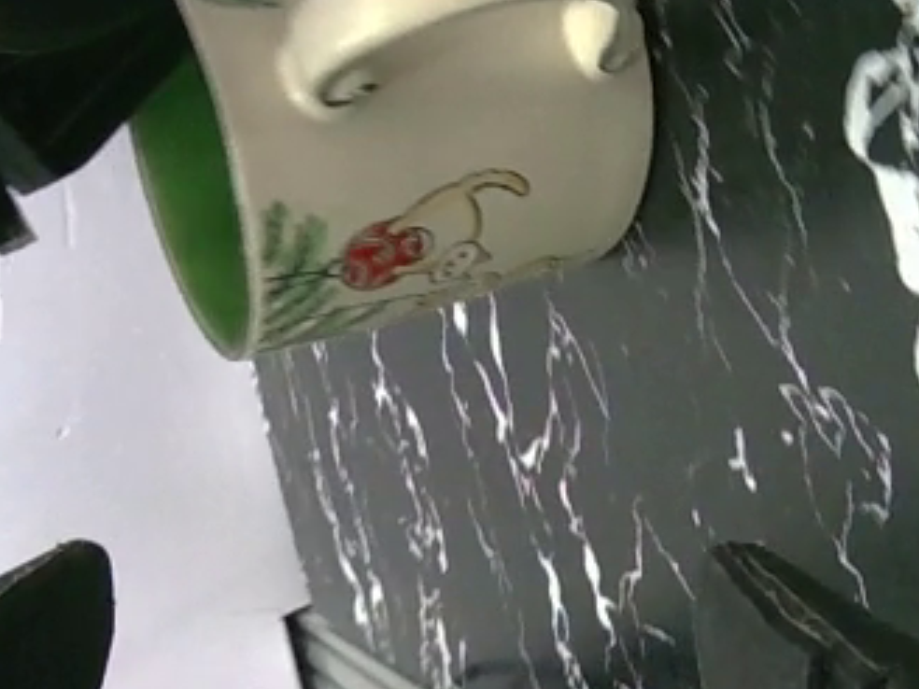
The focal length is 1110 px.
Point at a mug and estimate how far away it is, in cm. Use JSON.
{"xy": [438, 93], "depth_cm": 25.0}
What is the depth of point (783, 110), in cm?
23.9
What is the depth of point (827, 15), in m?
0.221
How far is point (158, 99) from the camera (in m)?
0.302
